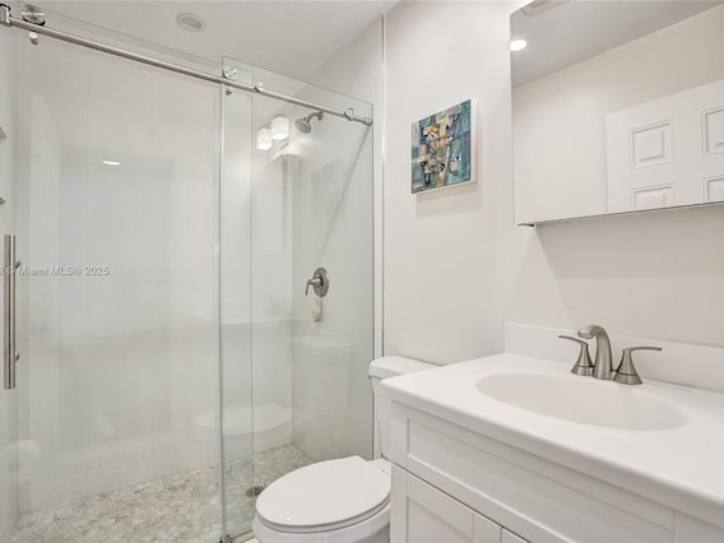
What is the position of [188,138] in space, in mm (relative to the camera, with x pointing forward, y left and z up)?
(2038, 948, 724)

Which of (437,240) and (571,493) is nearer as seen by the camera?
(571,493)

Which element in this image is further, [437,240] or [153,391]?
[153,391]

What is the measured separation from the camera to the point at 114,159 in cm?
180

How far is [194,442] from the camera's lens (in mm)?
2010

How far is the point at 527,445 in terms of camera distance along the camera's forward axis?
0.69m

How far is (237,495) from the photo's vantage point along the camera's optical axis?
5.39ft

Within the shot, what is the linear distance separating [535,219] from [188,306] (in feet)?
5.73

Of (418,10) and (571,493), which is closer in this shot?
(571,493)

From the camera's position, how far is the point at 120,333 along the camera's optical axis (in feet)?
6.04

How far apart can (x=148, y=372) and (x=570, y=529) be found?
1.94 meters

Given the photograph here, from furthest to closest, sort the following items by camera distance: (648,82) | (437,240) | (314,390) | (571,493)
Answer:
(314,390) → (437,240) → (648,82) → (571,493)

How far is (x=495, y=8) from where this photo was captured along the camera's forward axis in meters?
1.39

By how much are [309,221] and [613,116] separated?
1279mm

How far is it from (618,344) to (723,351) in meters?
0.21

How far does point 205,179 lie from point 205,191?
72mm

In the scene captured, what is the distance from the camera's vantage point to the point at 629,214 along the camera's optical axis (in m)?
1.06

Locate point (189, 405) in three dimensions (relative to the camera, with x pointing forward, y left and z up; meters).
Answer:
(2.02, 0.93, -0.73)

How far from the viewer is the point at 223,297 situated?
1700mm

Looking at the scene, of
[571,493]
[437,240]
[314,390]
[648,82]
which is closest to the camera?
[571,493]

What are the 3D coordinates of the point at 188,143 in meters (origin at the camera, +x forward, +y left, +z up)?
(2.04, 0.95, 0.70)

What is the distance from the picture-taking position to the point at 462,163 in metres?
1.48

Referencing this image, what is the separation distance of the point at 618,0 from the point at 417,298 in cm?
118
